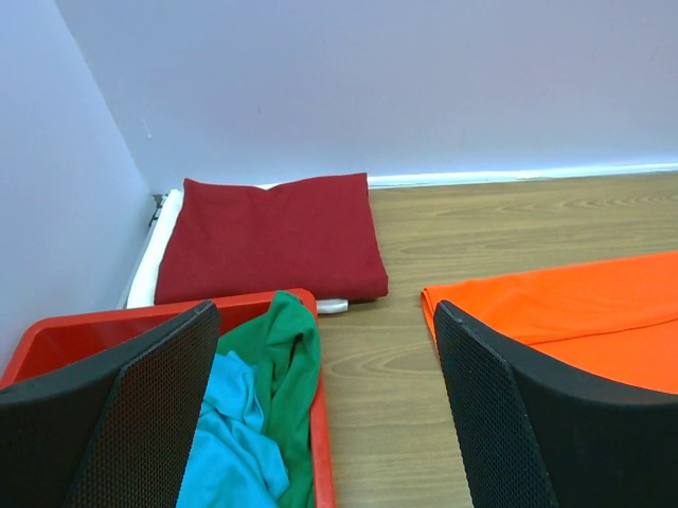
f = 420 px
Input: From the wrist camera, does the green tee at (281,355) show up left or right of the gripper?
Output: left
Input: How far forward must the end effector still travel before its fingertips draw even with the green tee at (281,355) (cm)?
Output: 8.3
